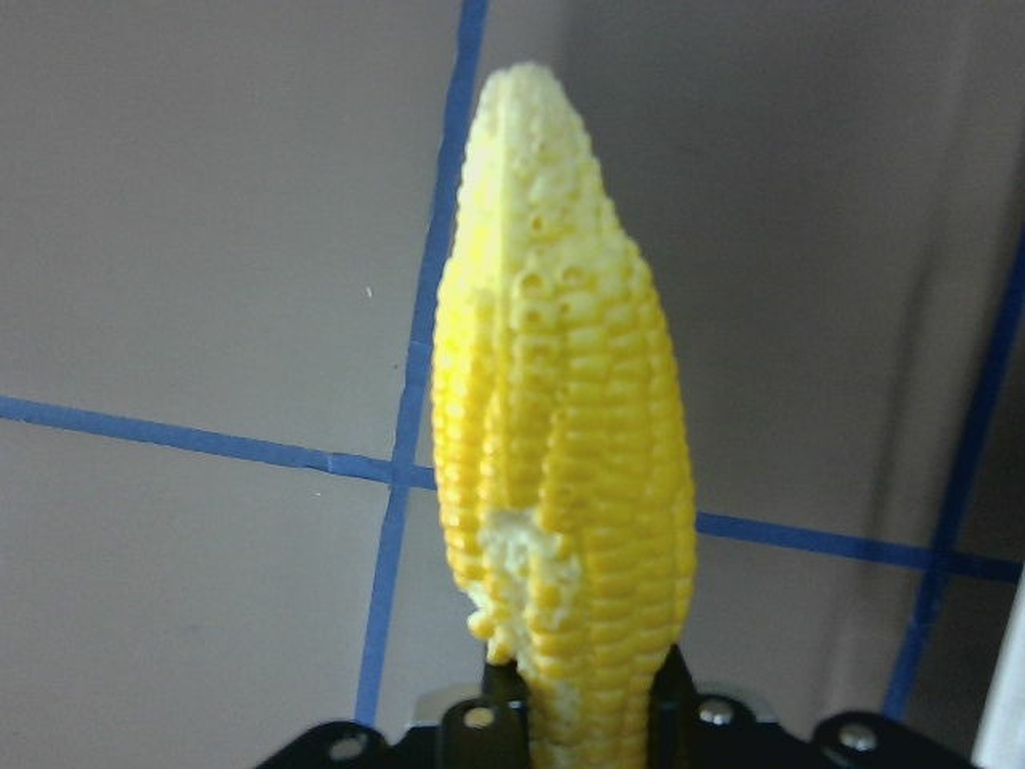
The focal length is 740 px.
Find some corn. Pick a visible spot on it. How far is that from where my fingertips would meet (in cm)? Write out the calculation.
Where the fingertips would meet: at (574, 653), depth ~ 16.0 cm
Corn: at (564, 463), depth ~ 11.5 cm
Ahead = object depth - fingertip depth = 11.5 - 16.0 = -4.5 cm
Right of the fingertips ~ -0.5 cm
Down from the fingertips ~ -4.6 cm
Distance = sqrt(ahead**2 + right**2 + down**2) = sqrt((-4.5)**2 + (-0.5)**2 + (-4.6)**2) = 6.5 cm
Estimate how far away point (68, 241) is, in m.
0.320
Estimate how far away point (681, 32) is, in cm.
29.4
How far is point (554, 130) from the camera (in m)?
0.115
